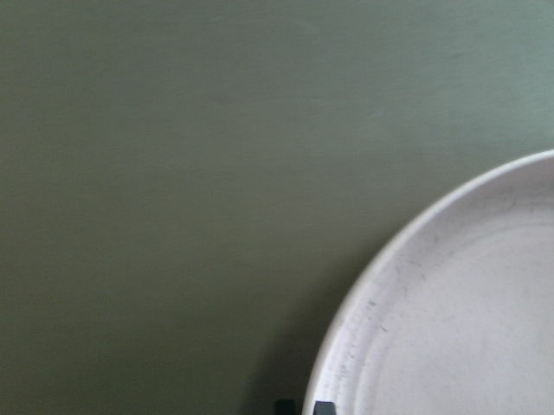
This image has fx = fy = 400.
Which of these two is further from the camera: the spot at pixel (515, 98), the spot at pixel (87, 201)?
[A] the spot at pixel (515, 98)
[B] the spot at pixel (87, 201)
A

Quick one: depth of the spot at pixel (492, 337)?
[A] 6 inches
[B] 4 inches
A

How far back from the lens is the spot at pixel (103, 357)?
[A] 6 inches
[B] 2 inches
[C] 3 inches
A

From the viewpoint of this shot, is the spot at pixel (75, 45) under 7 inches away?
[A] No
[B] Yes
B

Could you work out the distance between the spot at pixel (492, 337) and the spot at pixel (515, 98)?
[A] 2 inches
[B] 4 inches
B

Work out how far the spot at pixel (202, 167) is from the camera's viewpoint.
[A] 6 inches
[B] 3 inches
A

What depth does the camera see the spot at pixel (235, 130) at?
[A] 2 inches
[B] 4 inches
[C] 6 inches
C

